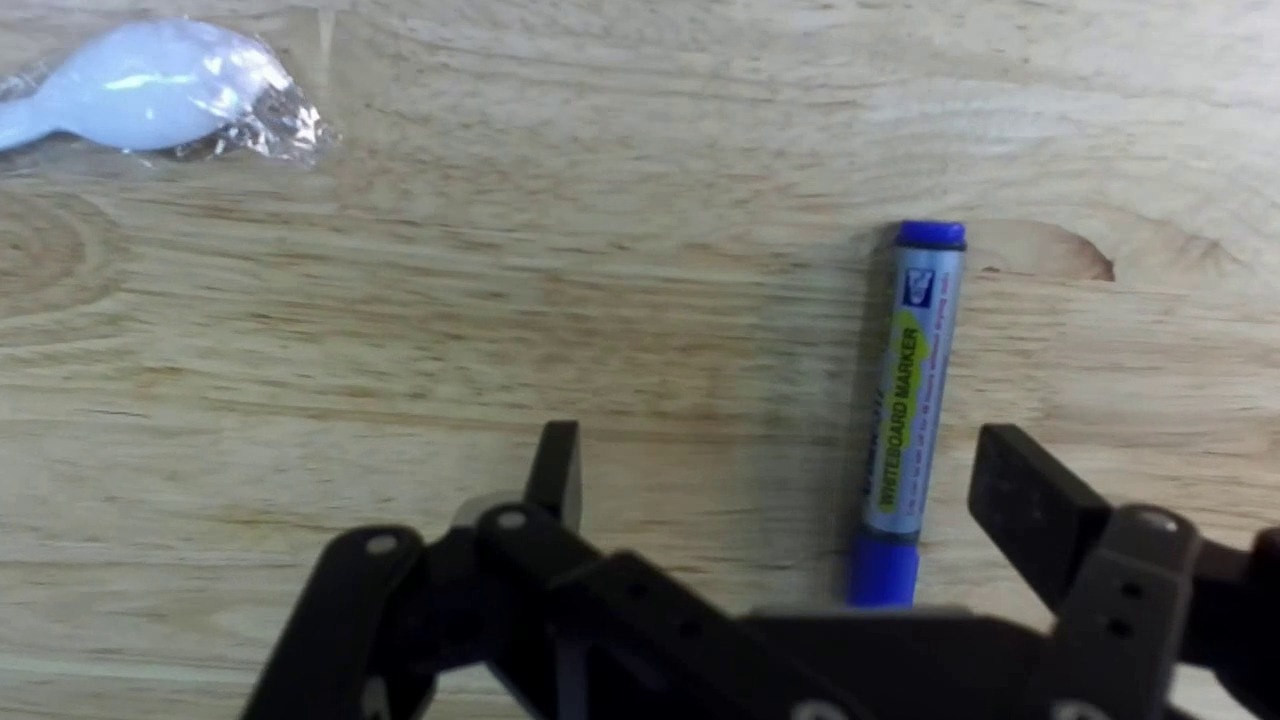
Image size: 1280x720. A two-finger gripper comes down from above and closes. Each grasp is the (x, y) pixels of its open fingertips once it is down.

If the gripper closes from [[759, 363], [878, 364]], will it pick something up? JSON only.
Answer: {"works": false, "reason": "finger_hits_object"}

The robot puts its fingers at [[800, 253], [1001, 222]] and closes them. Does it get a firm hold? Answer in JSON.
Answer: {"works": false, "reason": "off_balance"}

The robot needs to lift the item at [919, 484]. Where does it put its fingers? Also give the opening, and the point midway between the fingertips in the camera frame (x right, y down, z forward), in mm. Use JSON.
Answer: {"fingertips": [[830, 418], [955, 419]], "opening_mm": 38, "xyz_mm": [74, 16, 218]}

